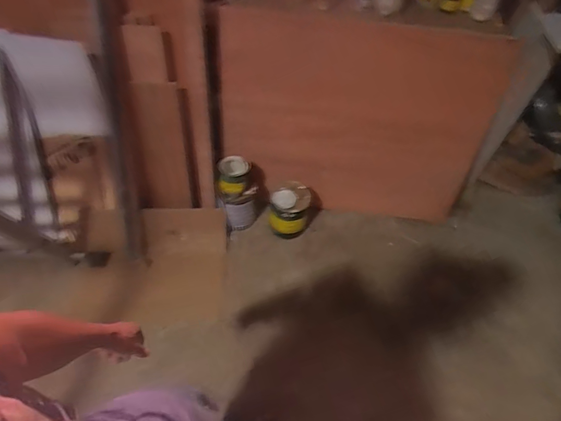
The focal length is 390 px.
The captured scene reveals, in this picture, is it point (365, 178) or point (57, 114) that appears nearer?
point (57, 114)

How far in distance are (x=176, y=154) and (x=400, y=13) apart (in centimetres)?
96.3

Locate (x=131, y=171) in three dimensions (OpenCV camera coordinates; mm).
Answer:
(-568, -150, 1496)

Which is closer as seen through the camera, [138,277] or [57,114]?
[57,114]

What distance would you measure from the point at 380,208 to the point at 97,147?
47.55 inches

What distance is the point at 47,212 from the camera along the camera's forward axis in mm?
1578

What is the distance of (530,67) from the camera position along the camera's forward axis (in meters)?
1.32

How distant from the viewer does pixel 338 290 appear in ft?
5.15

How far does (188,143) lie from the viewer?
1.50 m

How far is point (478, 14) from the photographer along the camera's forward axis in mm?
1293

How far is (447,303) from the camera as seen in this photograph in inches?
61.93

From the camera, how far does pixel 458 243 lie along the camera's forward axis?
5.678 ft

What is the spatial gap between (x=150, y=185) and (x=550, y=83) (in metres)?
1.57

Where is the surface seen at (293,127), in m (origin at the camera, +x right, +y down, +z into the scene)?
(0.056, -0.348, 1.634)

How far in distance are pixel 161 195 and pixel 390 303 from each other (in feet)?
3.33

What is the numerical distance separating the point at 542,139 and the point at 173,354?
1694 millimetres

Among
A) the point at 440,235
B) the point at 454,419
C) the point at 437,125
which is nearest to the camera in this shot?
the point at 454,419

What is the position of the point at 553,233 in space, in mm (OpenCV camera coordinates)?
(1272, 106, 1775)

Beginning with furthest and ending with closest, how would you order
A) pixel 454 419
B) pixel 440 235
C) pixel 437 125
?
pixel 440 235, pixel 437 125, pixel 454 419

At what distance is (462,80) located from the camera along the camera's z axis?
1.39 metres

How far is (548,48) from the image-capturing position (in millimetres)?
1284

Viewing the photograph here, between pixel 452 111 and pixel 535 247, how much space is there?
829 millimetres

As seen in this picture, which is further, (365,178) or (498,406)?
(365,178)
